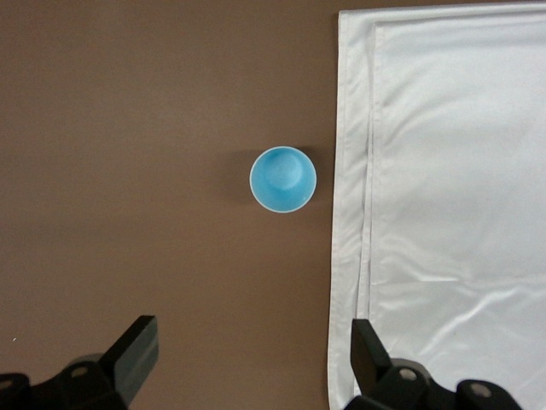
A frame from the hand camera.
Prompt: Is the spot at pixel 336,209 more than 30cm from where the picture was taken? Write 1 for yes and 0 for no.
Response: 1

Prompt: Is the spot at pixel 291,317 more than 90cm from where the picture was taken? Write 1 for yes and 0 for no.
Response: 0

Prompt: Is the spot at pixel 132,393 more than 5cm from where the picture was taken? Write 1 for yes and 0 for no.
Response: 1

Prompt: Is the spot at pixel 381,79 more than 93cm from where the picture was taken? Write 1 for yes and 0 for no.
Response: 0

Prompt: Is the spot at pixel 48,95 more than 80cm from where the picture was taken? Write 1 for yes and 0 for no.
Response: 0

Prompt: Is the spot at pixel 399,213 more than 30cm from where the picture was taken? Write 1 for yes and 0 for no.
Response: 1

